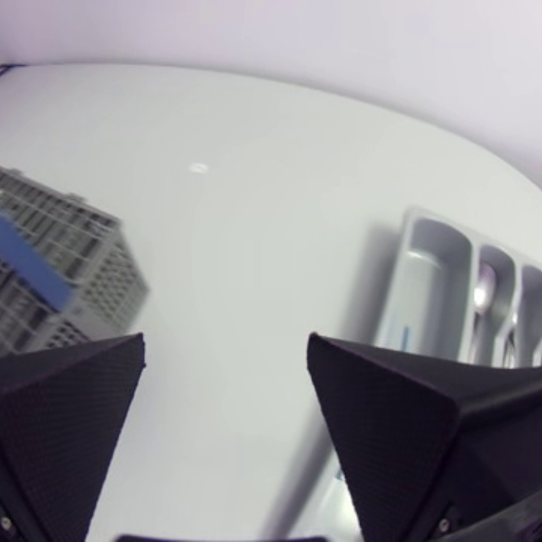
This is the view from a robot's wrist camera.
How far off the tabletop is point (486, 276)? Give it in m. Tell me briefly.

Measured up from the tabletop, point (486, 276) is at 0.030 metres.

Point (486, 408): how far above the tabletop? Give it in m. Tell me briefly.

Measured up from the tabletop, point (486, 408) is at 0.263 metres.

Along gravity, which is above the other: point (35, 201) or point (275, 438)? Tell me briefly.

The one that's higher is point (35, 201).

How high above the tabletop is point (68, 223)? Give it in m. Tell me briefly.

Relative to the tabletop, the height of point (68, 223) is 0.119 metres.

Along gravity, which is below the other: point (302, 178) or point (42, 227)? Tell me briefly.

Of point (302, 178) and point (42, 227), point (302, 178) is lower.

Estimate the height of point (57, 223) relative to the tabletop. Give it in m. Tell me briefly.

Point (57, 223) is 0.119 metres above the tabletop.

